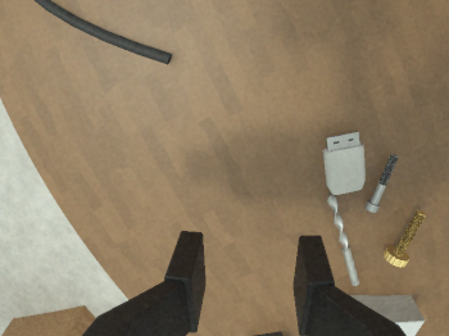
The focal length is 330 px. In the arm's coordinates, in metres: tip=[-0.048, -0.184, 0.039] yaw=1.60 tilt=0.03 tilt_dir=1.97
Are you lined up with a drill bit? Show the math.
Drill bit: at (343, 240)
Going straight down, the gripper lands at: (248, 169)
Error right in the image ~ 0.065 m
Error up in the image ~ -0.050 m
Image right, in the arm's axes = (cos(yaw), sin(yaw)) = (cos(1.60), sin(1.60)) = (-0.029, 1.000)
Image up, in the arm's axes = (-sin(yaw), cos(yaw)) = (-1.000, -0.029)
Move = error right * image right + error up * image up = 0.065 * (-0.029, 1.000) + (-0.050) * (-1.000, -0.029) = (0.048, 0.066) m
Target = tip + move = (-0.048, -0.184) + (0.048, 0.066) = (0.000, -0.118) m
Length of the move = sqrt(0.048**2 + 0.066**2) = 0.082 m
Lined up (within 0.02 m)? 0.082 >= 0.02, so no
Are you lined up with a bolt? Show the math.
Bolt: at (381, 184)
Going straight down, the gripper lands at: (248, 169)
Error right in the image ~ 0.084 m
Error up in the image ~ -0.007 m
Image right, in the arm's axes = (cos(yaw), sin(yaw)) = (cos(1.60), sin(1.60)) = (-0.029, 1.000)
Image up, in the arm's axes = (-sin(yaw), cos(yaw)) = (-1.000, -0.029)
Move = error right * image right + error up * image up = 0.084 * (-0.029, 1.000) + (-0.007) * (-1.000, -0.029) = (0.005, 0.084) m
Target = tip + move = (-0.048, -0.184) + (0.005, 0.084) = (-0.043, -0.100) m
Length of the move = sqrt(0.005**2 + 0.084**2) = 0.084 m
Lined up (within 0.02 m)? 0.084 >= 0.02, so no
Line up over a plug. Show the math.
Plug: at (344, 162)
Going straight down, the gripper lands at: (248, 169)
Error right in the image ~ 0.055 m
Error up in the image ~ 0.009 m
Image right, in the arm's axes = (cos(yaw), sin(yaw)) = (cos(1.60), sin(1.60)) = (-0.029, 1.000)
Image up, in the arm's axes = (-sin(yaw), cos(yaw)) = (-1.000, -0.029)
Move = error right * image right + error up * image up = 0.055 * (-0.029, 1.000) + 0.009 * (-1.000, -0.029) = (-0.011, 0.055) m
Target = tip + move = (-0.048, -0.184) + (-0.011, 0.055) = (-0.059, -0.129) m
Length of the move = sqrt((-0.011)**2 + 0.055**2) = 0.056 m
Lined up before moving (within 0.02 m)? 0.056 >= 0.02, so no
